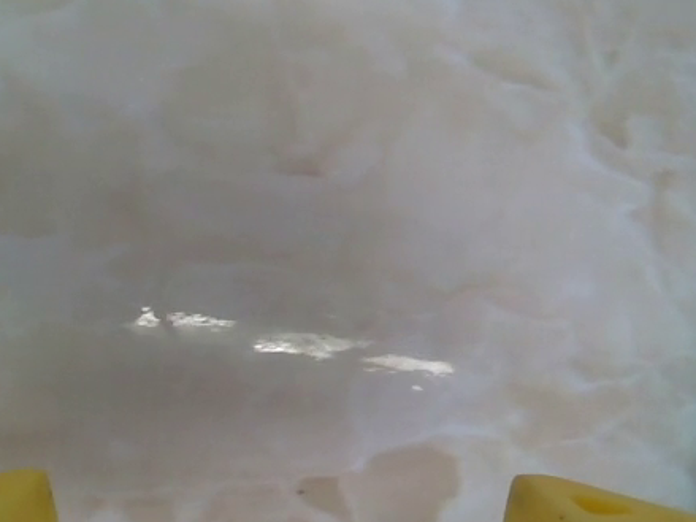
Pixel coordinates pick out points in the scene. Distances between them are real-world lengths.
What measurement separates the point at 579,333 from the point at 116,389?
0.11 m

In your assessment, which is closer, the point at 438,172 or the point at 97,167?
the point at 97,167

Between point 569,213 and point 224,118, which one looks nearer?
point 224,118

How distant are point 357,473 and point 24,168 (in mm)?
93

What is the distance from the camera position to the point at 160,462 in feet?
0.39

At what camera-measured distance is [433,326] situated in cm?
14.5

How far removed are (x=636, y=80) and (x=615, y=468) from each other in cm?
10.1

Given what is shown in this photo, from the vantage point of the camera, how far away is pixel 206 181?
123 millimetres

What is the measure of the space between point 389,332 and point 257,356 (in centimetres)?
3.1

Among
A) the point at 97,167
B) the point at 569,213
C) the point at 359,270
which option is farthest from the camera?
the point at 569,213

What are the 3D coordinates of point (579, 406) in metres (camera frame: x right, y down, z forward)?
(0.058, 0.037, 0.163)

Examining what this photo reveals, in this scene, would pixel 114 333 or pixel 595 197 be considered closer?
pixel 114 333

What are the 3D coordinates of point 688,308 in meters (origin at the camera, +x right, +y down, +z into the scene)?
(0.092, 0.013, 0.179)

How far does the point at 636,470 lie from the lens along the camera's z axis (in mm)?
171

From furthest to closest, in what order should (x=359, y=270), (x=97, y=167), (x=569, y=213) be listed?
1. (x=569, y=213)
2. (x=359, y=270)
3. (x=97, y=167)

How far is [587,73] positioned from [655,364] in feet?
0.26

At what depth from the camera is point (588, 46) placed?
0.17m

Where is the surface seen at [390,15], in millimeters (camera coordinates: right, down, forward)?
(9, -54, 140)

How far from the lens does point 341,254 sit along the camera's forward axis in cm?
13.5

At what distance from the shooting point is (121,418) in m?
0.12

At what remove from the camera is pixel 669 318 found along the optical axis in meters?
0.18

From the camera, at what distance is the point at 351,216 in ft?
0.45

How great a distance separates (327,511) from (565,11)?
0.433 ft
